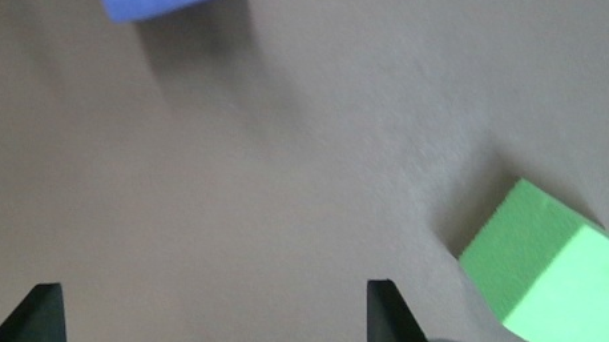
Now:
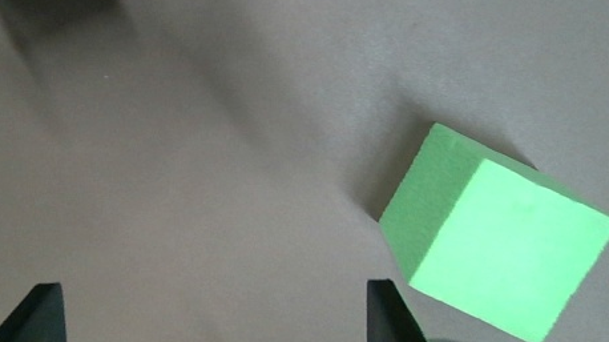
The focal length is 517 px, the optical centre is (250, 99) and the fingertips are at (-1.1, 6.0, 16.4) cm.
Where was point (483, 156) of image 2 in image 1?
[581, 222]
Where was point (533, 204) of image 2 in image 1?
out of view
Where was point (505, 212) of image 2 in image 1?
[596, 272]
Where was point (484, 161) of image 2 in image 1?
[584, 227]
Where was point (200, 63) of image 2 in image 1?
[312, 105]
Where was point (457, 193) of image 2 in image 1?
[554, 251]
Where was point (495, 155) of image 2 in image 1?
[583, 218]
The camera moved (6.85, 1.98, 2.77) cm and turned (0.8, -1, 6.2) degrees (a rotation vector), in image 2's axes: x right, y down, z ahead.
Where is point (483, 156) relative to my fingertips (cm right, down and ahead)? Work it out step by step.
Same point in image 1: (581, 222)
Lens distortion: small
With the camera's turn undone = (581, 222) rotated by (-0.8, 1, -6.2) degrees = (607, 194)
Shift in x = 607 − 483 = 124 px
Pixels from centre = 607 − 250 = 357 px
Depth = (focal length × move right − pixels from centre × move ahead) / shift = (517 × 6.85 − 357 × 2.77) / 124 = (3541.45 − 988.89) / 124 = 2552.56 / 124 = 20.6 cm
Right of the camera = (x − centre x) × depth / focal length = (483 − 250) × 20.6 / 517 = 9.3 cm
Down from the camera = (y − centre y) × depth / focal length = (156 − 99) × 20.6 / 517 = 2.3 cm
Offset = (right, down, depth) − fingertips = (9.3, 2.3, 20.6) − (-1.1, 6.0, 16.4) = (10.4, -3.7, 4.2) cm
Between the fingers? no
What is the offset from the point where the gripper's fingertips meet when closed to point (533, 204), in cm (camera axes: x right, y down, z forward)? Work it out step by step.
Same point in image 1: out of view, so can't triangulate
Estimated depth ≈ 19.7 cm
Right of the camera = (x − centre x) × depth / focal length = (533 − 250) × 19.7 / 517 = 10.8 cm
Down from the camera = (y − centre y) × depth / focal length = (204 − 99) × 19.7 / 517 = 4.0 cm
Offset = (right, down, depth) − fingertips = (10.8, 4.0, 19.7) − (-1.1, 6.0, 16.4) = (11.9, -2.0, 3.3) cm
Between the fingers? no
